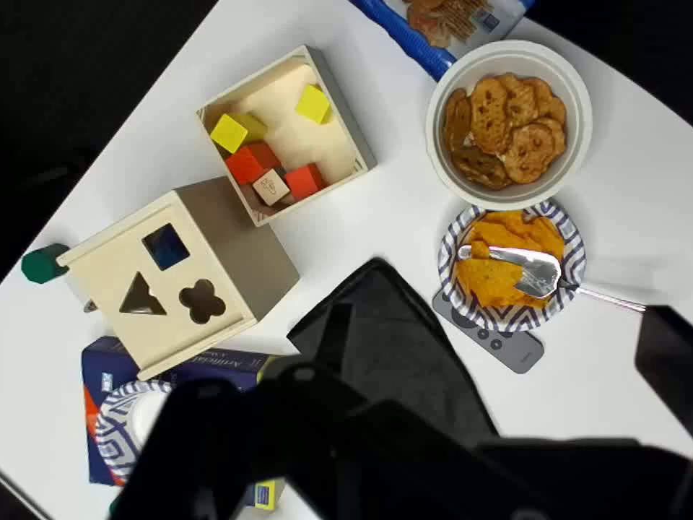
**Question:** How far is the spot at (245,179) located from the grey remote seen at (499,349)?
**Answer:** 33.7 centimeters.

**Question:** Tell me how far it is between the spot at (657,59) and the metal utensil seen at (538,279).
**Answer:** 82.8 centimeters.

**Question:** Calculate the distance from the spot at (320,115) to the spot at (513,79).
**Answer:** 19.5 centimeters.

